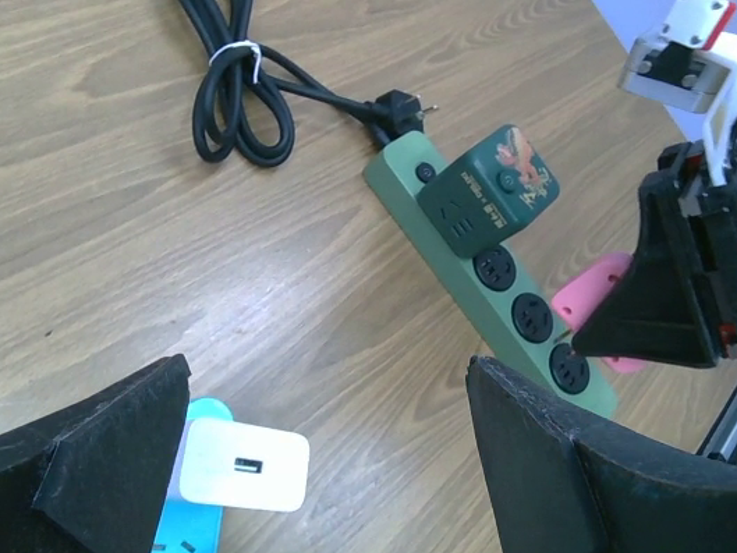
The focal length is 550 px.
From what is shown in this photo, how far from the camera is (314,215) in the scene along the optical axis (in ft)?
1.192

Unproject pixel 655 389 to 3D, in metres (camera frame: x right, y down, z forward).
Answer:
(0.242, 0.096, 0.461)

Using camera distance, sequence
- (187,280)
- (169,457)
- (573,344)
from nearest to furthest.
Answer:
1. (169,457)
2. (187,280)
3. (573,344)

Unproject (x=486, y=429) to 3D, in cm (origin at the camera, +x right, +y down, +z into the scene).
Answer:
(2.9, 3.8, 13.4)

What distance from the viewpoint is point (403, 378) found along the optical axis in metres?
0.353

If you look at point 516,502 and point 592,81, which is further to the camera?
point 592,81

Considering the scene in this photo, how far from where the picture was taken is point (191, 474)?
0.193 meters

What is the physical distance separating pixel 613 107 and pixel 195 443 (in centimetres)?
54.4

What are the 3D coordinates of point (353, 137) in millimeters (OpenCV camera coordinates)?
(-11, -101, 401)

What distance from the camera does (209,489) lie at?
0.643ft

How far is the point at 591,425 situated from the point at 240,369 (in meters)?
0.242

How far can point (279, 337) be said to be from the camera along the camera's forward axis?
32.3cm

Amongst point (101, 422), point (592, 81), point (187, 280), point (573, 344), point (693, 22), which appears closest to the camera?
point (101, 422)

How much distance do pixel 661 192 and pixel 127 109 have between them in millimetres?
294

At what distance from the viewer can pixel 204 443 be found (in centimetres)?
19.9

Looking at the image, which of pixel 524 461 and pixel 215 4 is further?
pixel 215 4

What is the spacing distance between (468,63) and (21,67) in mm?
346

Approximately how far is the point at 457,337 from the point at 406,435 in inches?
3.22

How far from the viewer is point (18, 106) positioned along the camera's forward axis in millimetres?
298

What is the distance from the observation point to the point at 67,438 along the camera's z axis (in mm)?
86

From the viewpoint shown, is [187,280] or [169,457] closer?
[169,457]

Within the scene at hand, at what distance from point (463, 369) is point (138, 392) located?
0.290m

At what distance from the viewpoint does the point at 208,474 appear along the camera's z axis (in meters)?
0.197
